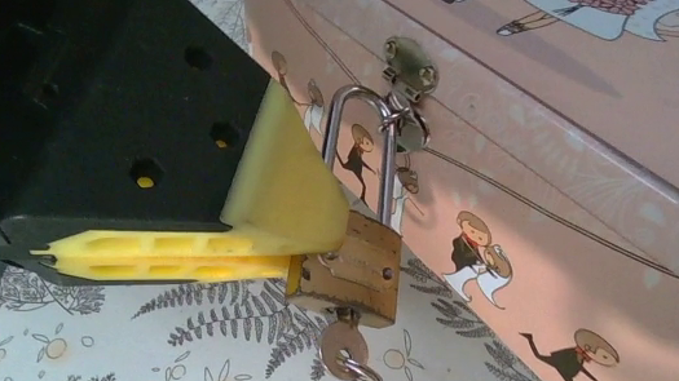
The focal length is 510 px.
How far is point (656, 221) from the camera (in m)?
0.105
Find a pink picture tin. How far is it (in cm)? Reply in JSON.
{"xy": [582, 129], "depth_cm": 11.3}
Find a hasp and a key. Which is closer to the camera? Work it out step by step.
Hasp: at (406, 71), depth ≈ 14.7 cm
Key: at (345, 346), depth ≈ 12.5 cm
Depths: 12.5 < 14.7
Closer to the camera: key
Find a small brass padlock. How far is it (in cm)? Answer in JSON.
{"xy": [355, 274], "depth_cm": 12.6}
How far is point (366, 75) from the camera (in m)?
0.165
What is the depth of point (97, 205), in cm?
8.6
